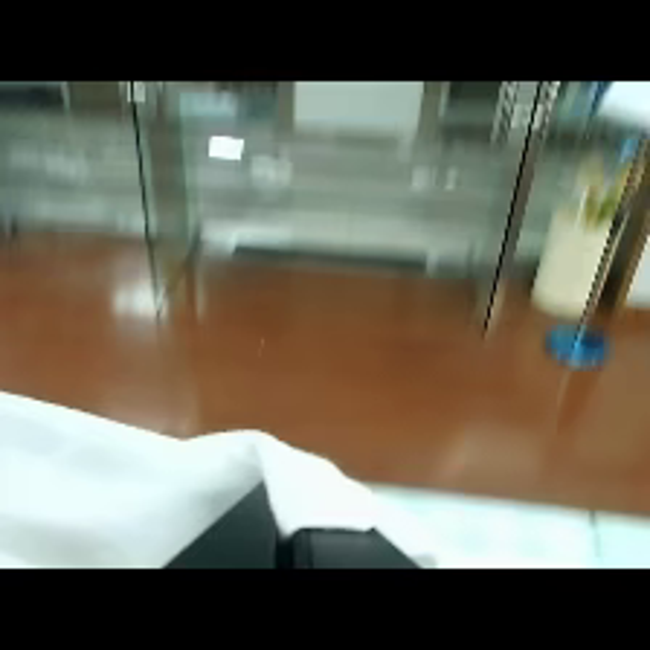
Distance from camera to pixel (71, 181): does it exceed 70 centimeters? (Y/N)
Y
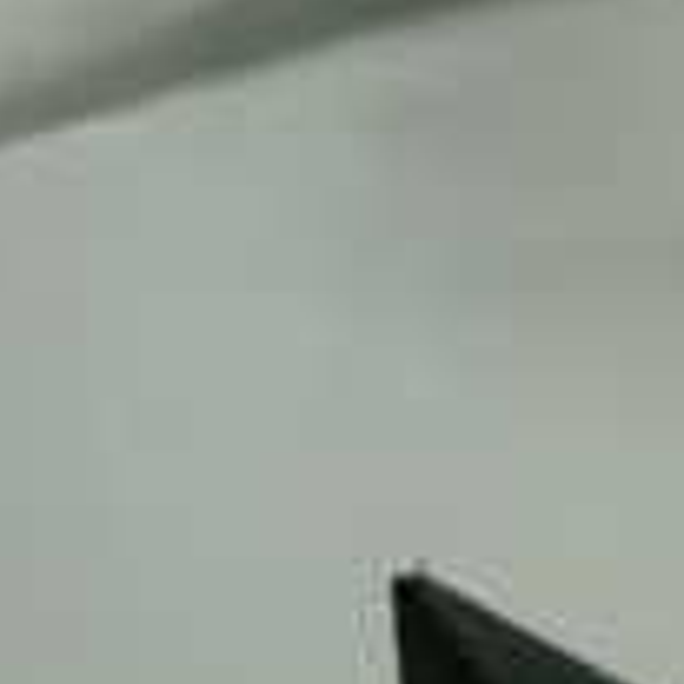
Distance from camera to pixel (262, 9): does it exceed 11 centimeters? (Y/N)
Y
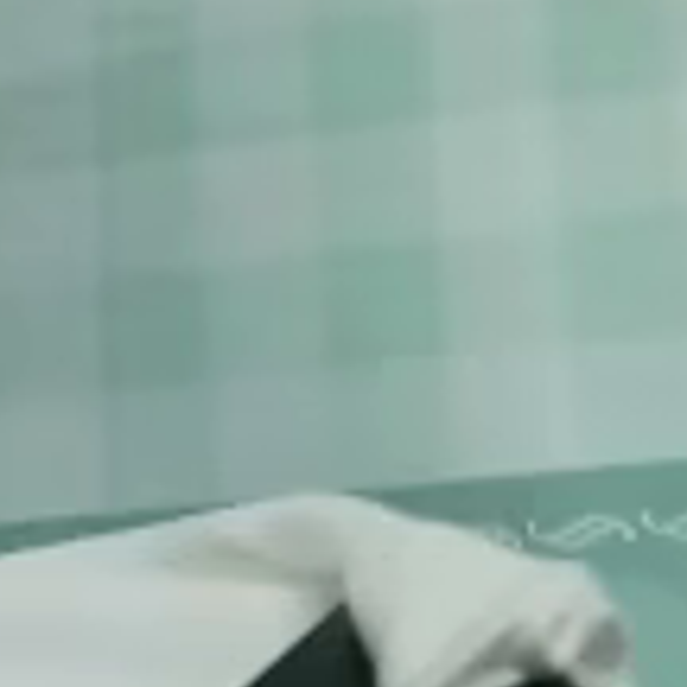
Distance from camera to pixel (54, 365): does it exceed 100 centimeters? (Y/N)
N
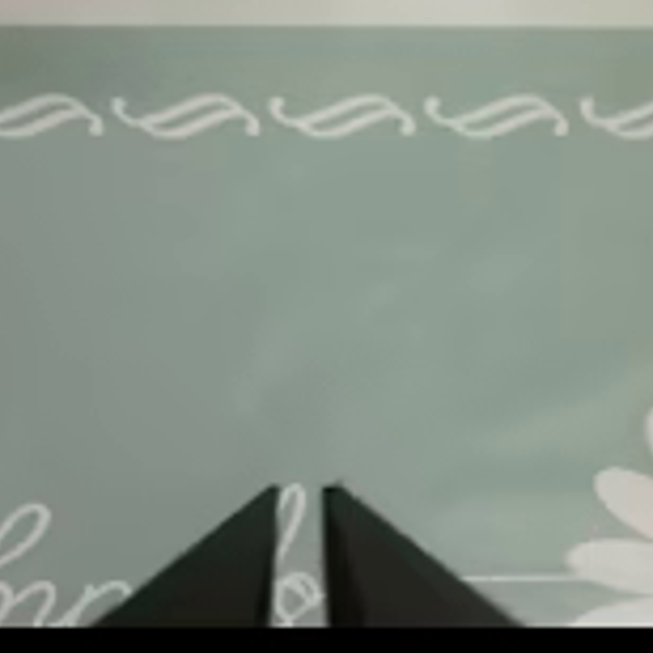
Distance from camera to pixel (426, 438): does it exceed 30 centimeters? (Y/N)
N
